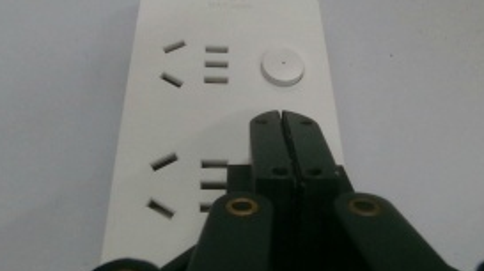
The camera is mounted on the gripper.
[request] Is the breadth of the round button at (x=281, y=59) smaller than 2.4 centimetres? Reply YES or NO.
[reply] YES
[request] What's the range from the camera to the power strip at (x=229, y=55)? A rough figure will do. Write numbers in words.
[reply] thirteen centimetres
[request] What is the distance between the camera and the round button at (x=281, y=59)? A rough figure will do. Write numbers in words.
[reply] thirteen centimetres
